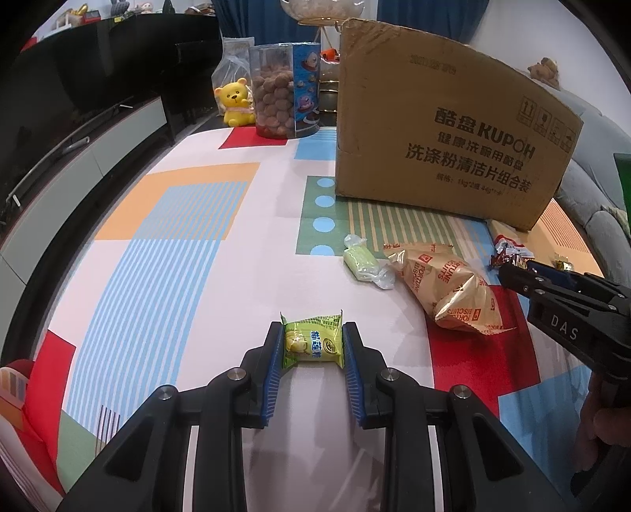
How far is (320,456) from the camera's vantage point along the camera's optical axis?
9.1 centimetres

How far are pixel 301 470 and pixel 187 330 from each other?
103mm

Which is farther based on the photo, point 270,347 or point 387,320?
point 387,320

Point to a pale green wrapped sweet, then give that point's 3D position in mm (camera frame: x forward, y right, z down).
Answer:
(363, 264), at (153, 32, -2)

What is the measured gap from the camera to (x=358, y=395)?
0.237 ft

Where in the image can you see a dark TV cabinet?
(79, 99)

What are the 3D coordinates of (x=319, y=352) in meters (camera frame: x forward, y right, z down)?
(0.110, 0.003, 0.040)

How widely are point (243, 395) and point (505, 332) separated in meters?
0.169

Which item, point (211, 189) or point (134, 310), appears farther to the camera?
point (211, 189)

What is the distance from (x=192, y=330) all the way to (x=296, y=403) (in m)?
0.076

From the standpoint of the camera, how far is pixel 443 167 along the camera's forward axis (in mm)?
162

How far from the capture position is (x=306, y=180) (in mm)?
229

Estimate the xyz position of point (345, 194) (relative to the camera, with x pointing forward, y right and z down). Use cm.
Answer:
(19.9, 2.7, -6.2)

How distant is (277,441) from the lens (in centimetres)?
9.6

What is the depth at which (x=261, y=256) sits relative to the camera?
0.167 m

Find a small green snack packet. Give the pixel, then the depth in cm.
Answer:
[312,345], 11.0 cm

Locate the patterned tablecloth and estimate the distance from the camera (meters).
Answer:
[178, 236], 0.181 meters

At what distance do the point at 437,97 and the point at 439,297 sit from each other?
5.25 inches

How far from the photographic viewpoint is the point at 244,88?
0.304m

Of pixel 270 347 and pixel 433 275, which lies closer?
pixel 270 347

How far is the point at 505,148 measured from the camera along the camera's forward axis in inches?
5.18
